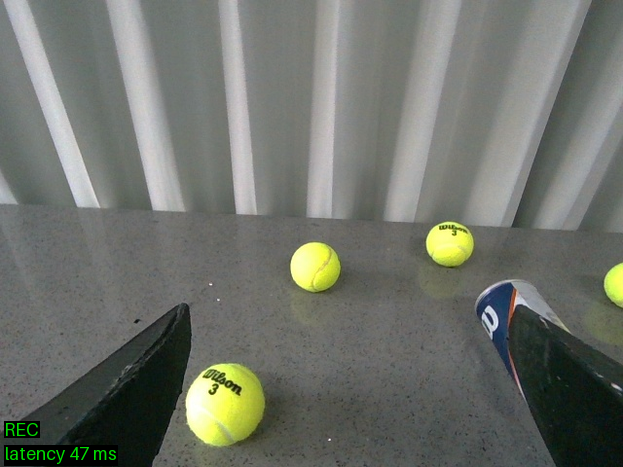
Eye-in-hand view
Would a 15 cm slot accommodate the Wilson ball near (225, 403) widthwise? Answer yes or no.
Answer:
Yes
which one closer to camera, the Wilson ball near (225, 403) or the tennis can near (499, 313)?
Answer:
Wilson ball
